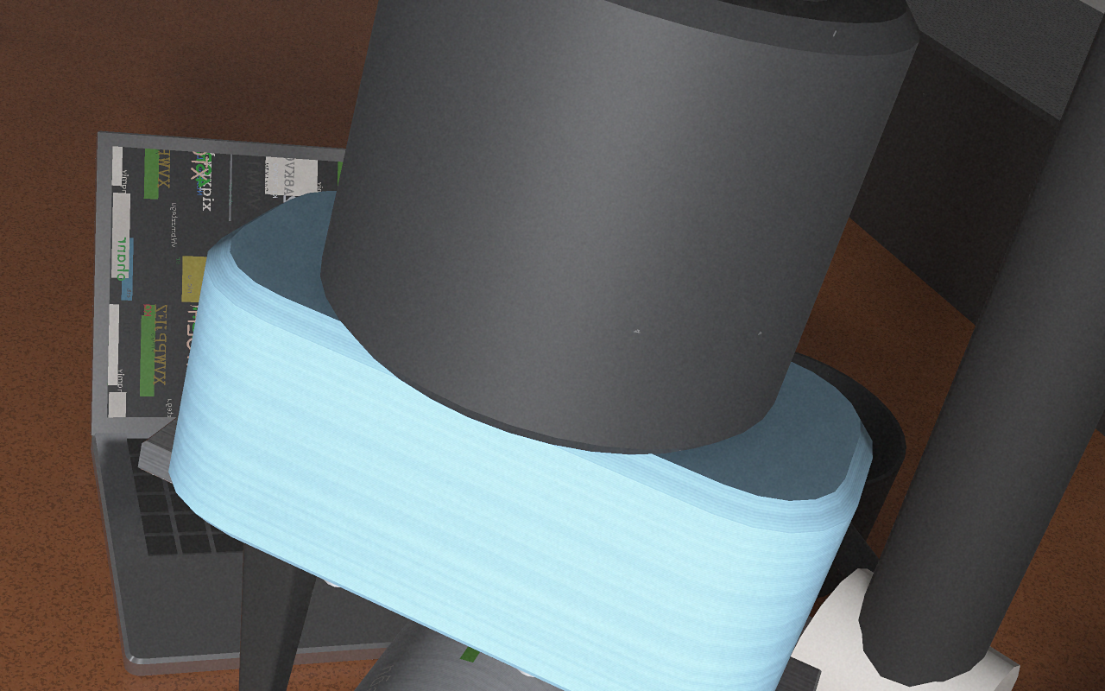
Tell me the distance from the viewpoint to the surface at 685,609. ~209mm
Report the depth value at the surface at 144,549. ~832mm
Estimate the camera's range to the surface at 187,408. ~231mm
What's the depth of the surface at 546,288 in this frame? ~186mm
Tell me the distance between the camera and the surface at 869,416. ~1014mm
